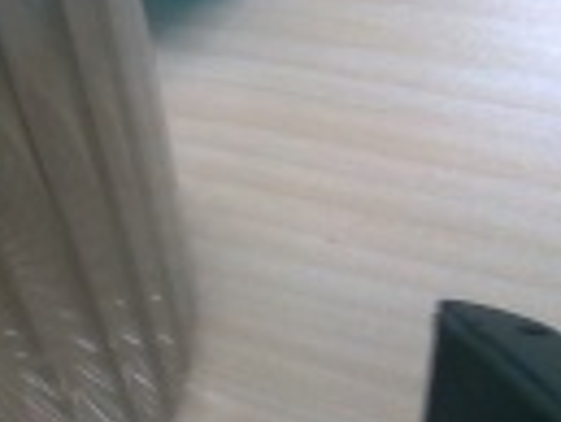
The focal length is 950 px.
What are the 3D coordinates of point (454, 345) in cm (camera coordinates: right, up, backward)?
(1.7, -1.4, -9.8)

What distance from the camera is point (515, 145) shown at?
22.6cm

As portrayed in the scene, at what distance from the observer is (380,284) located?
0.670ft

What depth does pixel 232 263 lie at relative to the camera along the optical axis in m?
0.212

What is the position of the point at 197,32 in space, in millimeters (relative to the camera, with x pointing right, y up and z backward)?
(-24, 49, -266)

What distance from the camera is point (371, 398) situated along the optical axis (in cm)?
18.7

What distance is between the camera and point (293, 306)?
0.203m

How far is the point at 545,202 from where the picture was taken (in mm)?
214

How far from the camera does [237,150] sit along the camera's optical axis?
0.770 ft

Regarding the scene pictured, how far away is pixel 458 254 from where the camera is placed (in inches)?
8.16

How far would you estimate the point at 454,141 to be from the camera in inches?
9.01
